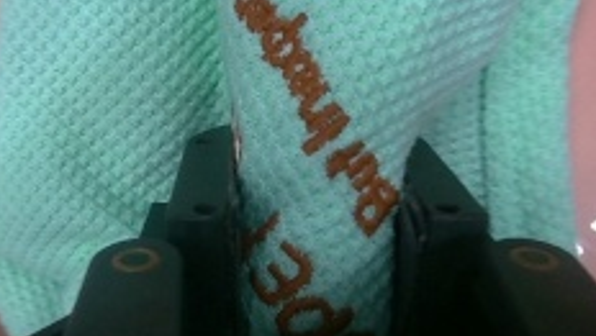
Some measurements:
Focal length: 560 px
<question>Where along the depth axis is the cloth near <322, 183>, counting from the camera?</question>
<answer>Roughly 3.2 inches.</answer>
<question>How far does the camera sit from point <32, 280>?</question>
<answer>Roughly 4.2 inches.</answer>
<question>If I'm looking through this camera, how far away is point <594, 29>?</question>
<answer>Roughly 4.0 inches.</answer>
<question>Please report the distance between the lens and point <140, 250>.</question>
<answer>Roughly 2.9 inches.</answer>
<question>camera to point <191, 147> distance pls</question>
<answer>Roughly 3.7 inches.</answer>
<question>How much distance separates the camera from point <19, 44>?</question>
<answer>Roughly 3.8 inches.</answer>
